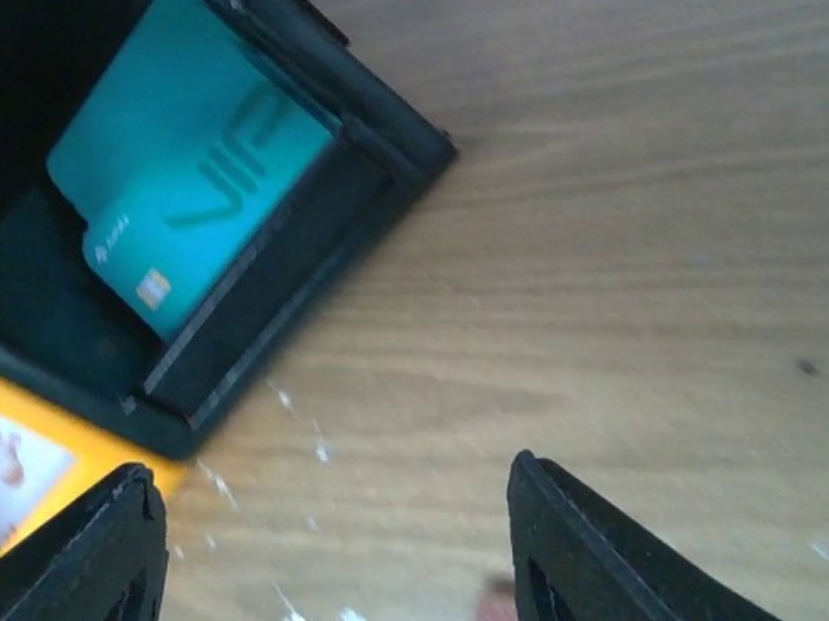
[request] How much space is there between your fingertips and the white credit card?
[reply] Roughly 202 millimetres.
